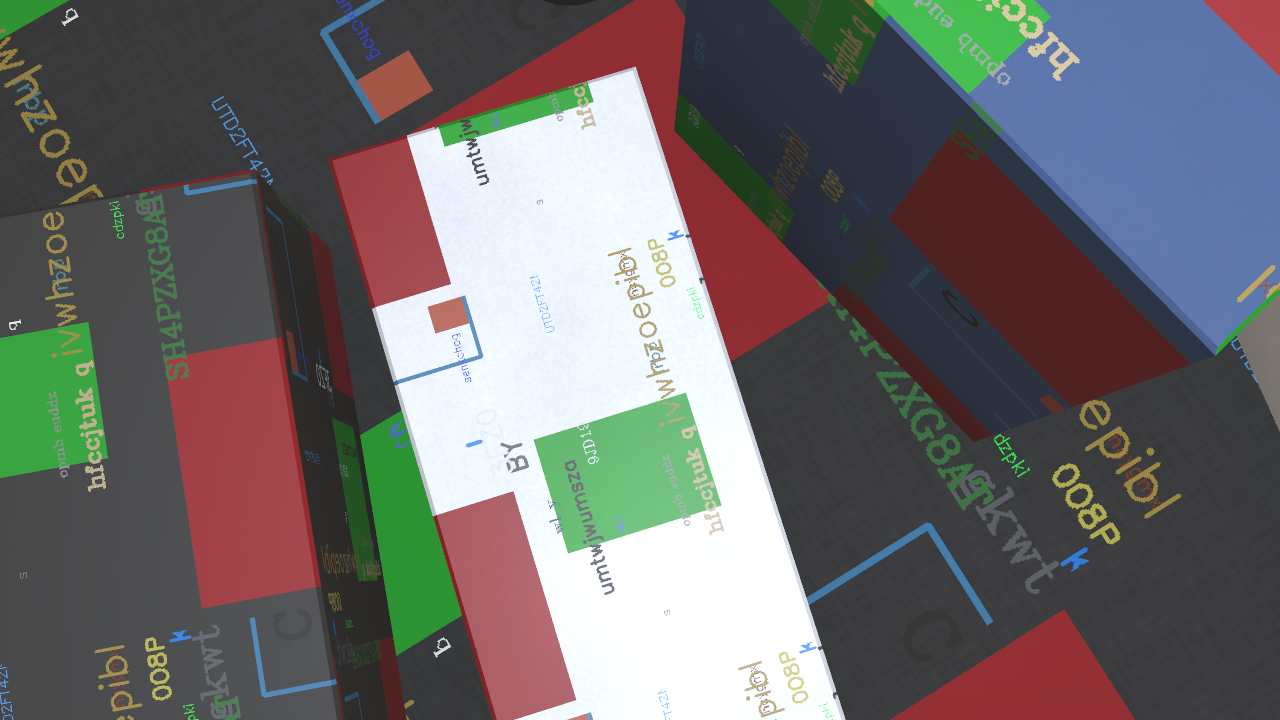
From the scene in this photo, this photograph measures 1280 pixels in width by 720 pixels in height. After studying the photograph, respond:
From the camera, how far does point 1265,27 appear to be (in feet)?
0.718

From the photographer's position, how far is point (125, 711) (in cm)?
28.4

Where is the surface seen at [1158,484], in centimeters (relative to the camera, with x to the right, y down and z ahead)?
(11.9, 2.9, 36.5)

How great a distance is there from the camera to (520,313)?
11.53 inches

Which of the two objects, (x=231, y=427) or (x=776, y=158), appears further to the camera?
(x=776, y=158)

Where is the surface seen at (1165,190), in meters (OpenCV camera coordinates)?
(0.072, -0.023, 0.216)

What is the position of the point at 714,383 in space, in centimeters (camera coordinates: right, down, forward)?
(1.4, 0.4, 29.1)

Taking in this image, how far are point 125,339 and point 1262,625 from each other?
0.255 meters

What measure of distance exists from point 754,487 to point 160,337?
0.370ft

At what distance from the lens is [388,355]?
29.2cm

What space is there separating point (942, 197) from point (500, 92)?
0.151 meters

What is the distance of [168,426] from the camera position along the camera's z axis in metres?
0.291

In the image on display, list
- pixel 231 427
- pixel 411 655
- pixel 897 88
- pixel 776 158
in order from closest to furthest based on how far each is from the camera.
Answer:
pixel 897 88 → pixel 231 427 → pixel 776 158 → pixel 411 655

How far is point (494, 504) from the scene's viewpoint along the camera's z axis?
288 millimetres

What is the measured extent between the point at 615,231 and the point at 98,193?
5.76 inches

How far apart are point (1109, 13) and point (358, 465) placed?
0.655 ft

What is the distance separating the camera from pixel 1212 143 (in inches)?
8.54

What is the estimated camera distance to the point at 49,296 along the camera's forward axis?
11.56 inches

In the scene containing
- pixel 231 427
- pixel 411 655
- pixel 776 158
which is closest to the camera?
pixel 231 427

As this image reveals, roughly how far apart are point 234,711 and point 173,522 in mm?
36

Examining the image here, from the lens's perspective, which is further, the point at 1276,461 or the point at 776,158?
the point at 1276,461

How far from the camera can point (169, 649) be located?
28.5 centimetres
